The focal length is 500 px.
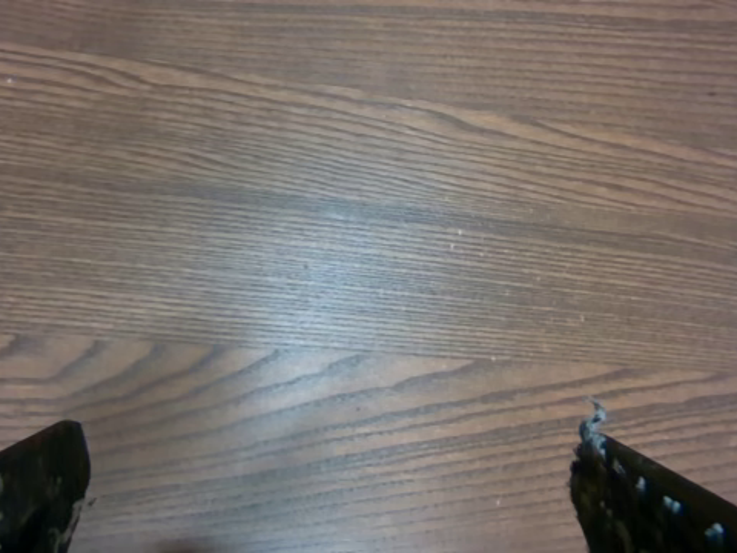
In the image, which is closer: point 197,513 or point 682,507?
point 682,507

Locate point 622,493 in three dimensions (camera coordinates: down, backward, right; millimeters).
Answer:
(35, -82, 41)

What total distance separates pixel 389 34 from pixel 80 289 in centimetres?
24.4

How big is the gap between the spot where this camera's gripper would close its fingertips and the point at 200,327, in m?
0.192

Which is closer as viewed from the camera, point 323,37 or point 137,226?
point 137,226

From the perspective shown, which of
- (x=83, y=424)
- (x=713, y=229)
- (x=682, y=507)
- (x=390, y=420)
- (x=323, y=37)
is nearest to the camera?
(x=682, y=507)

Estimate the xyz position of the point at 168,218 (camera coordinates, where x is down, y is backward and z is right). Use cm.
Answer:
(-3.2, -27.1, -11.2)

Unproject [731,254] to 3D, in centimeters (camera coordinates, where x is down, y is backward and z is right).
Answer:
(-1.6, -36.9, 25.8)

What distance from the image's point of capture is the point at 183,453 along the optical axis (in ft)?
0.837

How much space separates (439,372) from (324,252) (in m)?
0.098

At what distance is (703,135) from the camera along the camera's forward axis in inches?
14.97

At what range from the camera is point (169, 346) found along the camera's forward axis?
0.857 ft

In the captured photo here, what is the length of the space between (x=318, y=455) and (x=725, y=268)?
1.025 ft

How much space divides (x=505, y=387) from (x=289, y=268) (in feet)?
0.490

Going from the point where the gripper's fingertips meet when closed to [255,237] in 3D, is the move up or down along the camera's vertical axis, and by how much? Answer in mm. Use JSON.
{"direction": "up", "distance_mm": 56}

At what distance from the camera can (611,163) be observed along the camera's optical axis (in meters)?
0.355

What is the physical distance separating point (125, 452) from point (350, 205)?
18.3cm

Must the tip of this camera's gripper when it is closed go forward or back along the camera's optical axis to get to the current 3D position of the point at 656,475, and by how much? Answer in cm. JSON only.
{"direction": "back", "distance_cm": 1.9}

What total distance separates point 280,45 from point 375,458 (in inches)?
9.98

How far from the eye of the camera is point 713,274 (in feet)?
1.186

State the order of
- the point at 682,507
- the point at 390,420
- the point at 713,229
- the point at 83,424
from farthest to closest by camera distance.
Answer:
1. the point at 713,229
2. the point at 390,420
3. the point at 83,424
4. the point at 682,507

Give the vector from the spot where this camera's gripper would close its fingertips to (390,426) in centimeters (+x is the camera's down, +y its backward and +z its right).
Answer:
(5.2, -19.1, 1.9)

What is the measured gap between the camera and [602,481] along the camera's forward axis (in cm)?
8.8

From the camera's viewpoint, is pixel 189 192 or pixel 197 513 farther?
pixel 189 192

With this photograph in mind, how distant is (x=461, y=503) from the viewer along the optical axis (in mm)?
290

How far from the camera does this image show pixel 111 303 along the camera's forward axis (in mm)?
257

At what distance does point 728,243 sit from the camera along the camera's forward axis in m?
0.370
